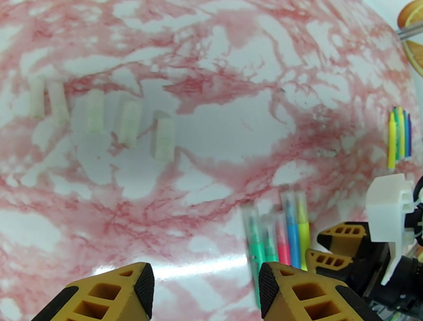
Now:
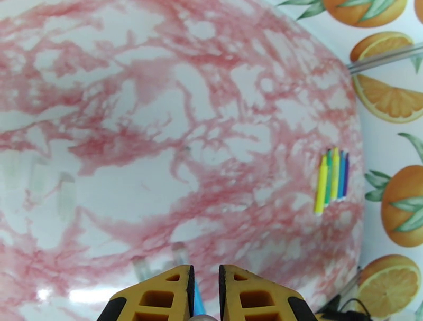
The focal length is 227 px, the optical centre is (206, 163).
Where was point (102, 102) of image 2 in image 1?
[196, 44]
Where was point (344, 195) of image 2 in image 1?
[409, 155]
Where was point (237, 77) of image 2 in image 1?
[312, 31]
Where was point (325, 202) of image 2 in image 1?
[396, 159]
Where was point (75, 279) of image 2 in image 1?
[167, 232]
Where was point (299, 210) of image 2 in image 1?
[376, 164]
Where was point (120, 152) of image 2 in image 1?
[220, 91]
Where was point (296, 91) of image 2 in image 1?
[361, 49]
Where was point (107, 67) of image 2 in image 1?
[194, 14]
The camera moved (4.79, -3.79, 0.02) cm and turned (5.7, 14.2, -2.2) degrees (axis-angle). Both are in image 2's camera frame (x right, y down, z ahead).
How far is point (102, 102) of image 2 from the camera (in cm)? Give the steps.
Match in image 1: (196, 44)
Lens distortion: too large to triangulate
Depth ≈ 20.3 cm
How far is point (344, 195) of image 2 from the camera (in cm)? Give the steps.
Match in image 1: (409, 155)
Lens distortion: too large to triangulate
Depth ≈ 44.1 cm
